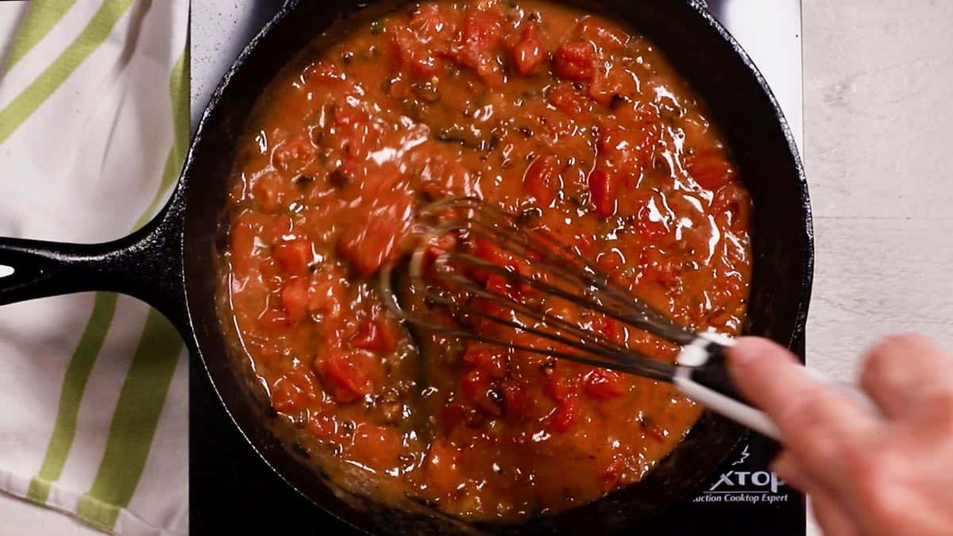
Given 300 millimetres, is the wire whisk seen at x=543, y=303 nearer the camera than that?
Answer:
No.
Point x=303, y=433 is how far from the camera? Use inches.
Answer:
Roughly 23.5 inches from the viewpoint.
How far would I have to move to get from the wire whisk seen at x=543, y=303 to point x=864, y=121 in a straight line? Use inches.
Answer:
Roughly 7.4 inches.
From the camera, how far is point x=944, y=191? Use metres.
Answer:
Roughly 0.639 metres from the viewpoint.
